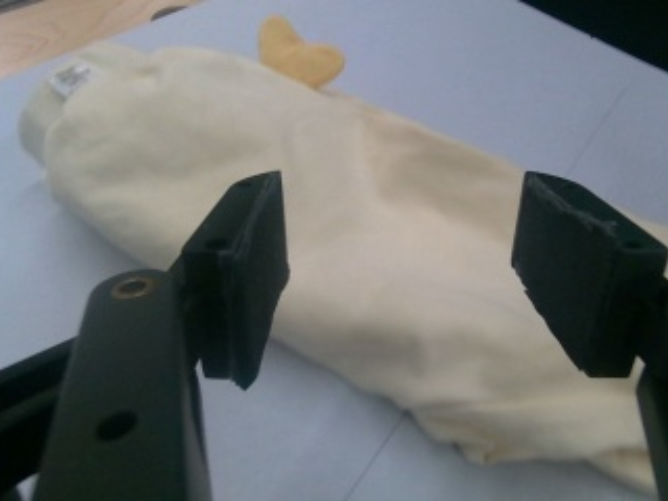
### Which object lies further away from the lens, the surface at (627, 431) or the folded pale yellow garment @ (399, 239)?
It's the folded pale yellow garment @ (399, 239).

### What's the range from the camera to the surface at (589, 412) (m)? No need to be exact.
It's roughly 0.15 m from the lens.

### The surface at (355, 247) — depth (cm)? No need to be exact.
Approximately 20 cm.

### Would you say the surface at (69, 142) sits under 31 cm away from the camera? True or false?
True.

